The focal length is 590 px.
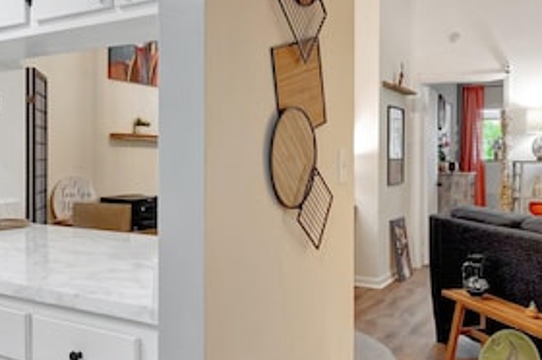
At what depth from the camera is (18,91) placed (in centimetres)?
295

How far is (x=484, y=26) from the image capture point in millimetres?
6765

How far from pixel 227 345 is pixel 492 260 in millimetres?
2750

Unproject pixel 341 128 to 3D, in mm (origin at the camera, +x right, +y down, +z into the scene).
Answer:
(233, -179, 2053)

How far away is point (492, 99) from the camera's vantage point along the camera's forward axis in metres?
10.6

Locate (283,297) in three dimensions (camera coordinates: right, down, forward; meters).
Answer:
(0.03, 0.32, 1.68)

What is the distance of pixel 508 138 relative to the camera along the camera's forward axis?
264 inches

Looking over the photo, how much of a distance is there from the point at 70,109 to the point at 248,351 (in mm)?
3538

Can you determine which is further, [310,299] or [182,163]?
[310,299]

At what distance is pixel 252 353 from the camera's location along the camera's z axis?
1.51 meters

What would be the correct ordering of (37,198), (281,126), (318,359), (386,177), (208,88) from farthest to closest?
(386,177), (37,198), (318,359), (281,126), (208,88)

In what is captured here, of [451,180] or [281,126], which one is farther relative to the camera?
[451,180]

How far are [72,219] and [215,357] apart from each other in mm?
2861

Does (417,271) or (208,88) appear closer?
(208,88)

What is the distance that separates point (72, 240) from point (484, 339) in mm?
2502

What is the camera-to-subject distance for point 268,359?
62.7 inches

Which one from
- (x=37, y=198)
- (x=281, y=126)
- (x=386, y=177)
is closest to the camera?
(x=281, y=126)

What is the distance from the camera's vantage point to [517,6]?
21.9ft

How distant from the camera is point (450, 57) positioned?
691 cm

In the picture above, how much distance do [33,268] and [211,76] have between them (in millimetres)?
954

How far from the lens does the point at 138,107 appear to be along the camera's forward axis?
539cm

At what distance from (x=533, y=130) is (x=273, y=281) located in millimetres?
5774

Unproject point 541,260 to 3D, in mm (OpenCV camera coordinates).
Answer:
(1439, 423, 3420)
